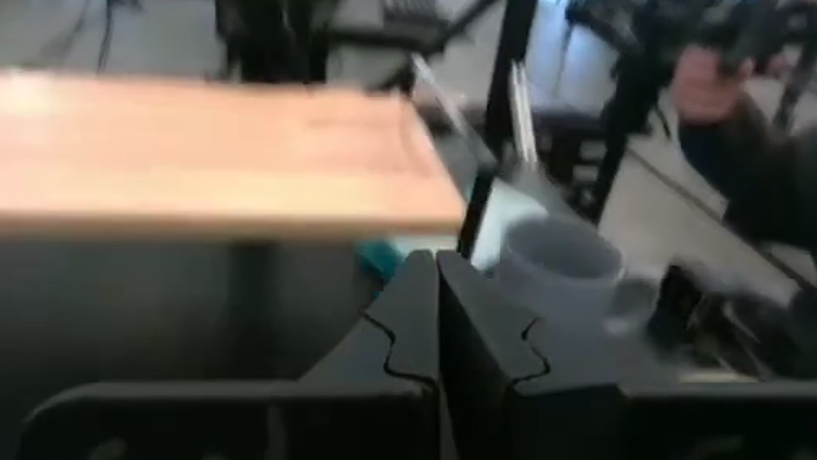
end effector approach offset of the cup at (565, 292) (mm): 205
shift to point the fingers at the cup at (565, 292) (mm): right 106; down 128
